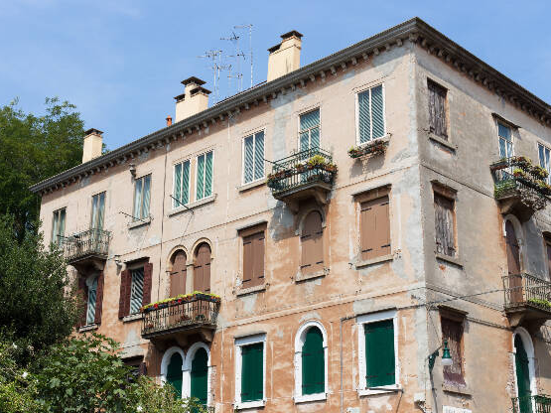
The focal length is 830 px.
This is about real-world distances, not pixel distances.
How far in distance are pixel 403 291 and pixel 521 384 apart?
5.48 m

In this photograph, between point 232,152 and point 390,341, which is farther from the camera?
point 232,152

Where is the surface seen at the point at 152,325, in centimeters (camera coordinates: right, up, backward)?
(-444, -428, -3006)

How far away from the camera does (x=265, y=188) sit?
2897cm

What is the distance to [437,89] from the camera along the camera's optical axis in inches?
1048

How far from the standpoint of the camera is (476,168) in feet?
88.4

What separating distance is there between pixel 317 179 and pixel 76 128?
23663 millimetres

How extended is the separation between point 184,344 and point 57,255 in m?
7.12

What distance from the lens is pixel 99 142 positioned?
1564 inches

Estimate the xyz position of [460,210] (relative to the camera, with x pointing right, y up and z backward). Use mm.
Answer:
(5674, -137, -25613)

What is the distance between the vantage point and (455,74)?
1077 inches

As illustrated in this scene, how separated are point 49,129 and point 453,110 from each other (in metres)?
26.2

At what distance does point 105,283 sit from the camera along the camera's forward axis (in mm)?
34277

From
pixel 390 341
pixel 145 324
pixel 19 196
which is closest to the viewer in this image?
pixel 390 341

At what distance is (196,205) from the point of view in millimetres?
31451

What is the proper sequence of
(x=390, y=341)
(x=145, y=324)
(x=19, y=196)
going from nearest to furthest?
(x=390, y=341) → (x=145, y=324) → (x=19, y=196)

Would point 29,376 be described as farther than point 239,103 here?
No

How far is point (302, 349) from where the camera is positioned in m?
26.2

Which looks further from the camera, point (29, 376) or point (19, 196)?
point (19, 196)

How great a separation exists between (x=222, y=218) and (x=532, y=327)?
11.3 metres

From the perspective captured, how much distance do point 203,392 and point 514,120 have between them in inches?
573

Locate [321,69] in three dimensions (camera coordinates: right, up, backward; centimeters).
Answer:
(154, 460, -2806)

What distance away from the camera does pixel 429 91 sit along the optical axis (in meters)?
26.3
